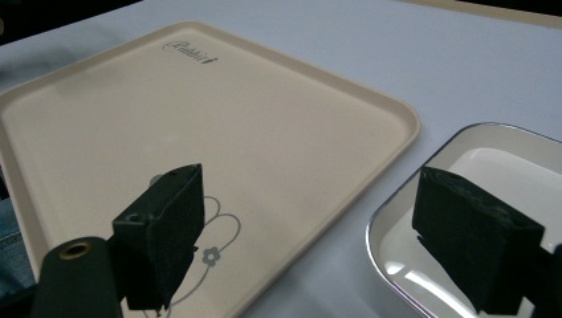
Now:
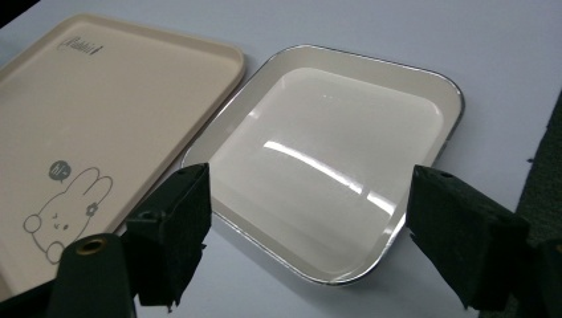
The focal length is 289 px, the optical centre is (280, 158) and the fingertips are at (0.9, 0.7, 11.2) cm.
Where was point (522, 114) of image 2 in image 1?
out of view
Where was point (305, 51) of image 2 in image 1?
[502, 130]
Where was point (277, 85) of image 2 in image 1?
[459, 163]
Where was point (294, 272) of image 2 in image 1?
out of view
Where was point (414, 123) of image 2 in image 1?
out of view
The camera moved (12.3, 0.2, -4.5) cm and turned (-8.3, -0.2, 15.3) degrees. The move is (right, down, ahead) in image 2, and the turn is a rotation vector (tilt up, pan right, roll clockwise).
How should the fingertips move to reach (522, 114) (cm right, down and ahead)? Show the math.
In image 1: out of view, so can't triangulate
Depth by eye ~ 17.5 cm
Right of the camera ~ 14.8 cm
Down from the camera ~ -2.7 cm
Offset = (right, down, depth) - fingertips = (14.8, -2.7, 17.5) - (0.9, 0.7, 11.2) = (13.9, -3.4, 6.3) cm
Would the fingertips close on that exact spot? no
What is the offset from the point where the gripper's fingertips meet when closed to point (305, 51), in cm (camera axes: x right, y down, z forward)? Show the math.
In image 1: (502, 130)
Lens distortion: small
Corrected for the turn = (502, 130) rotated by (8.3, 0.2, -15.3) degrees = (491, 26)
Shift in x = 491 - 305 = 186 px
Pixels from centre = 491 - 280 = 211 px
Depth = (focal length * move right - pixels from centre * move ahead) / shift = (289 * 12.3 - 211 * (-4.5)) / 186 = (3554.7 - (-949.5)) / 186 = 4504.2 / 186 = 24.2 cm
Right of the camera = (x - centre x) * depth / focal length = (305 - 280) * 24.2 / 289 = 2.1 cm
Down from the camera = (y - centre y) * depth / focal length = (51 - 158) * 24.2 / 289 = -9.0 cm
Offset = (right, down, depth) - fingertips = (2.1, -9.0, 24.2) - (0.9, 0.7, 11.2) = (1.2, -9.7, 13.0) cm
Would the fingertips close on that exact spot? no
